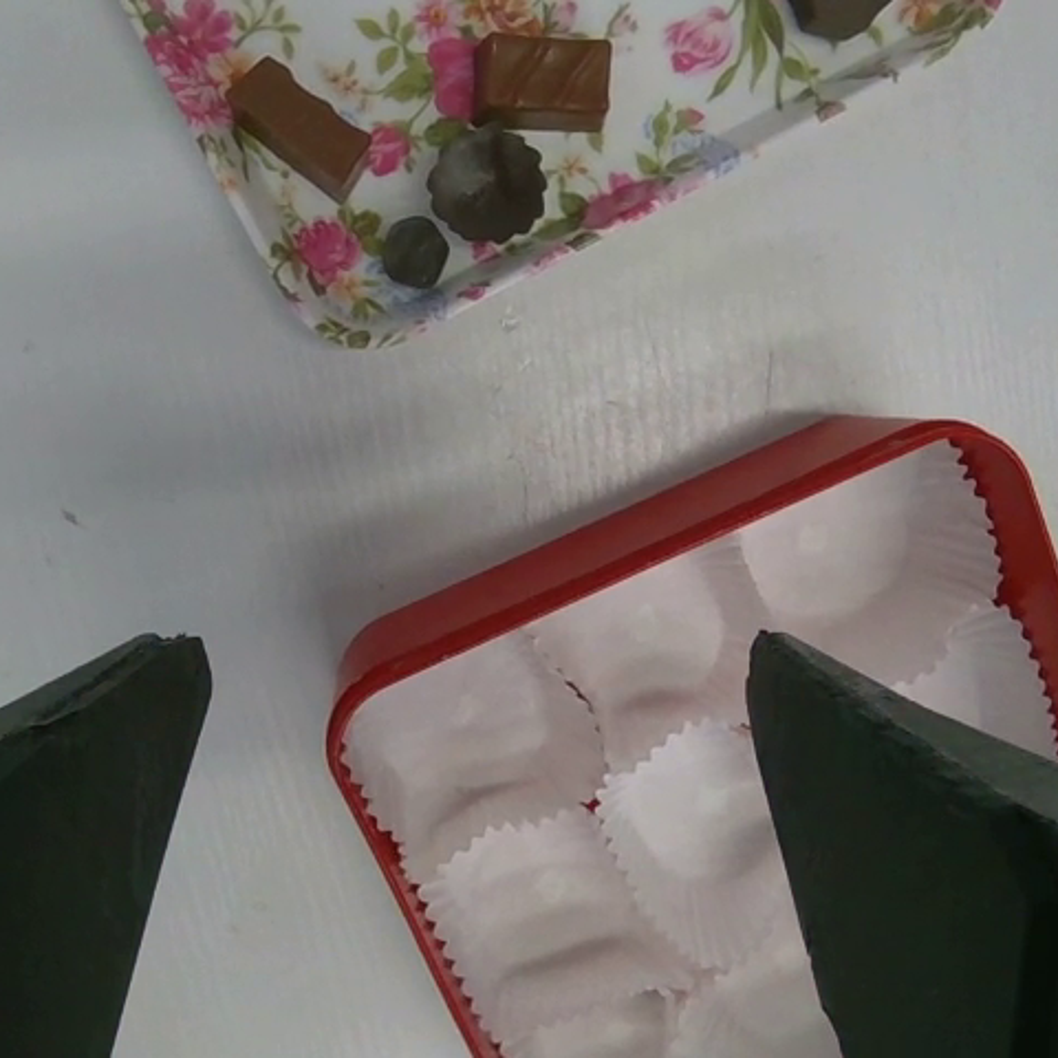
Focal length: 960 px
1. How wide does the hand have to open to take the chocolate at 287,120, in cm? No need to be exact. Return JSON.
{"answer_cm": 2}
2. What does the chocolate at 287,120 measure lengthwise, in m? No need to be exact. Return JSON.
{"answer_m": 0.04}
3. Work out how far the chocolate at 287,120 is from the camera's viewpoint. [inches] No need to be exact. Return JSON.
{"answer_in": 9}
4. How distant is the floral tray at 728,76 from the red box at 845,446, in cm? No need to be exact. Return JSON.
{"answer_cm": 11}
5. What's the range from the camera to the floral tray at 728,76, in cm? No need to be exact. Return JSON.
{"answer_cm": 26}
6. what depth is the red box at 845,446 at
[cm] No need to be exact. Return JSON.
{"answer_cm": 24}
